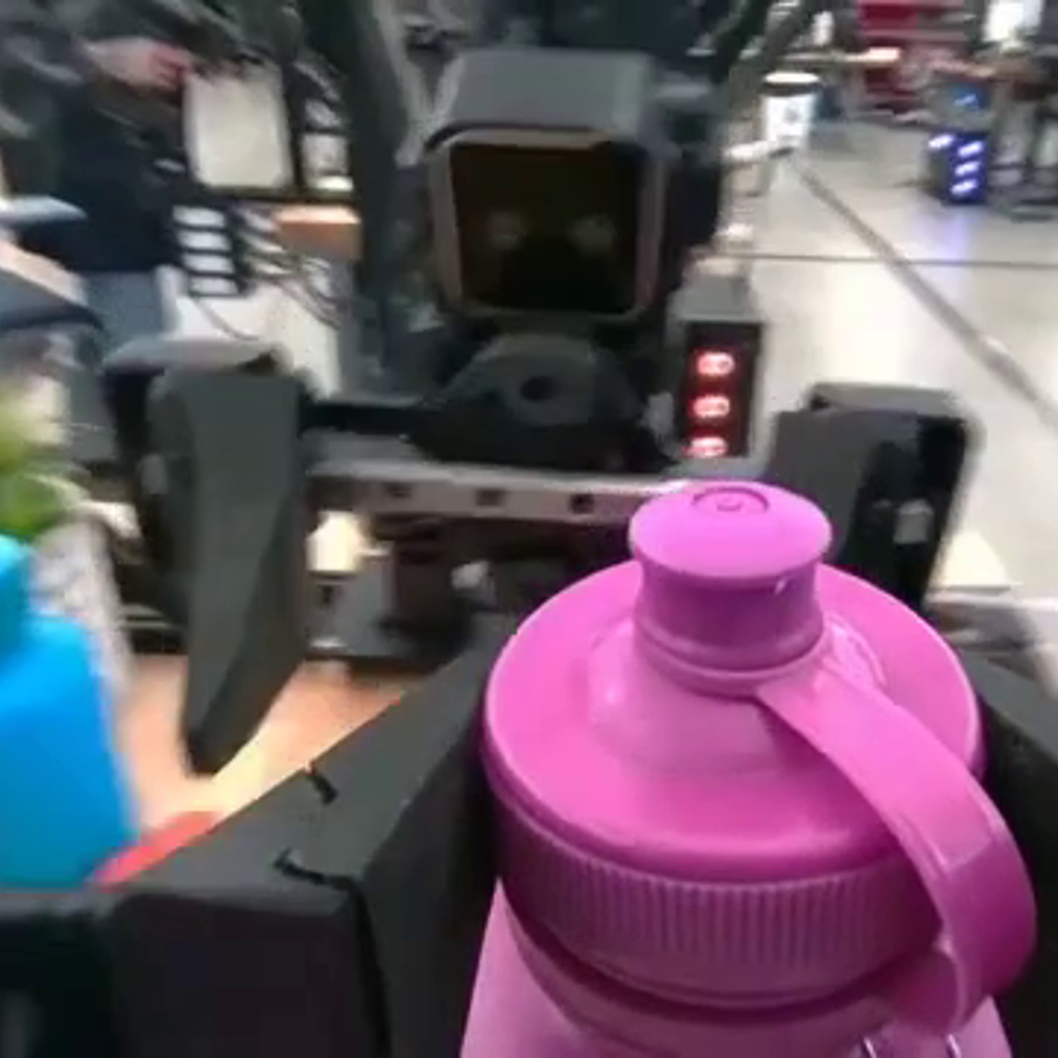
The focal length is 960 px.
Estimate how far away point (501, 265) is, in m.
0.204
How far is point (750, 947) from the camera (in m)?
0.076
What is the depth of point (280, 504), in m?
0.191
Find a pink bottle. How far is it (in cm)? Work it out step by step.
Position in the image: (762, 906)
Endpoints: (489, 769), (977, 769)
Span in pixels = 977 - 489 = 488 px
Actual span ≈ 4.2 cm
Depth = focal length × actual span / span in pixels = 960 × 4.2 / 488 = 8.3 cm
